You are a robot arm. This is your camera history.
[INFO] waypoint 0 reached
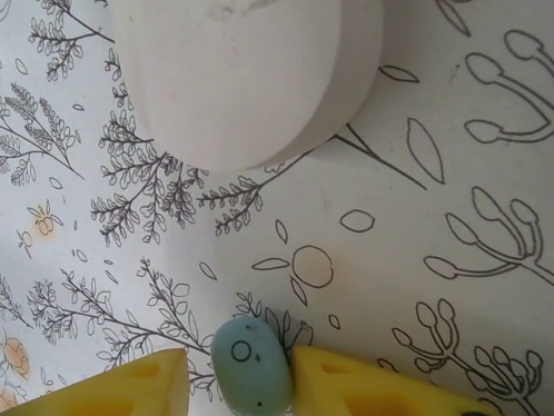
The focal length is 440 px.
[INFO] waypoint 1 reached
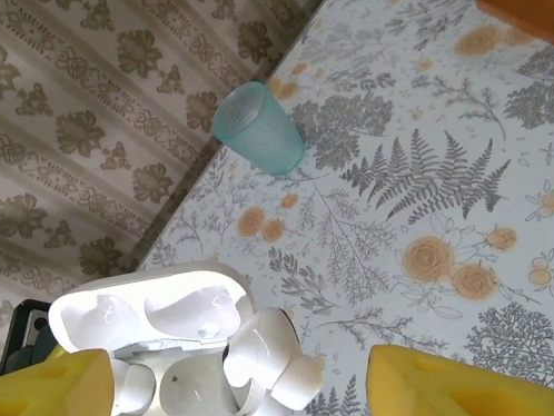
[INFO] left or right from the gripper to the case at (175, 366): left
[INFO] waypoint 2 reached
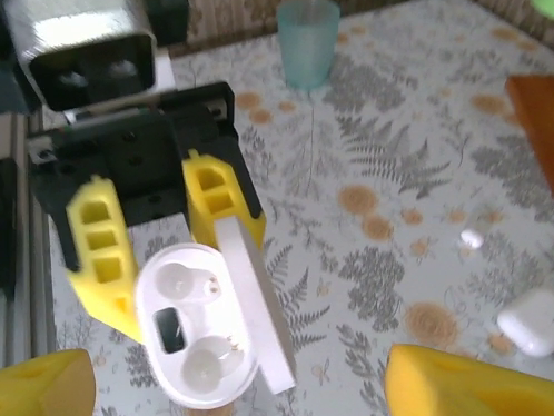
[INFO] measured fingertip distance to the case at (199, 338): 6.2 cm
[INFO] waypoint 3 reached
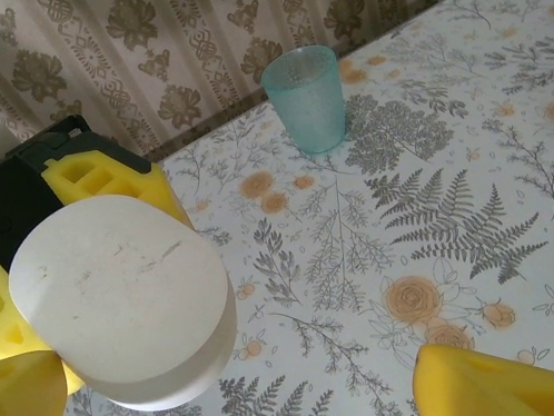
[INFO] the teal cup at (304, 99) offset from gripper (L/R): right 6.9 cm
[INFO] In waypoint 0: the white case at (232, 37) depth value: 5.8 cm
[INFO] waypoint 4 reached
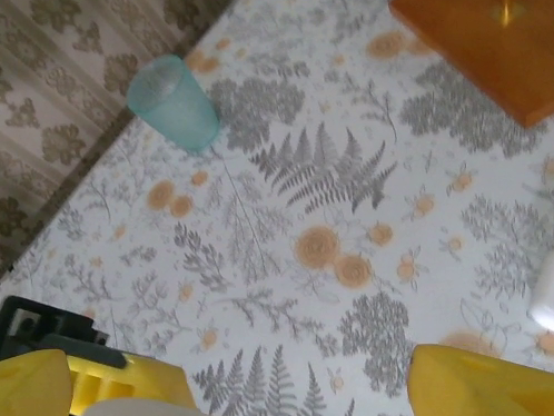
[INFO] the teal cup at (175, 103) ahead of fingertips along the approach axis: 38.7 cm
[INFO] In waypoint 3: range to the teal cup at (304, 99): 41.9 cm
